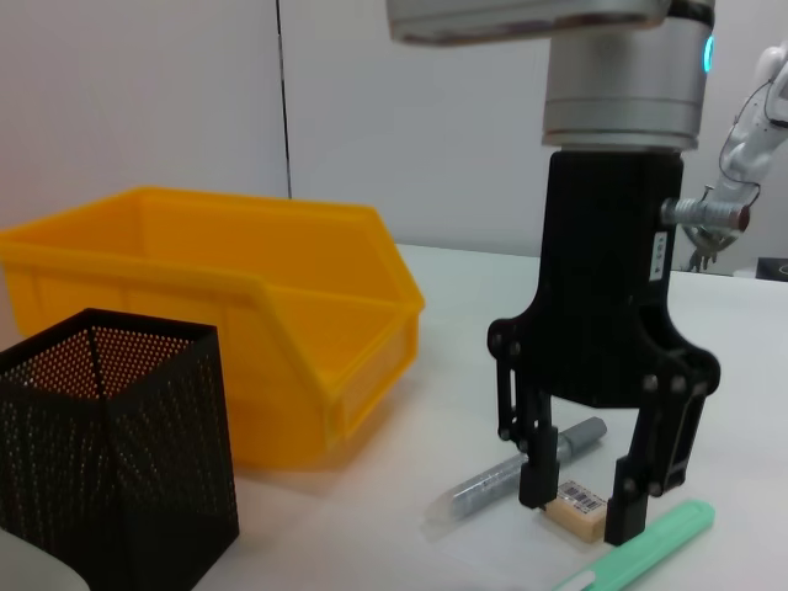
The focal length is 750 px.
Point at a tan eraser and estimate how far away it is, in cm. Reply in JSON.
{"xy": [575, 510], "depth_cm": 36.3}
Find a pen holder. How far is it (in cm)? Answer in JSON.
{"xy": [116, 467], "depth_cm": 28.0}
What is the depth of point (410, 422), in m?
0.47
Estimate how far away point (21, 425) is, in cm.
29.0
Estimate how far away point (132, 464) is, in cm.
28.6
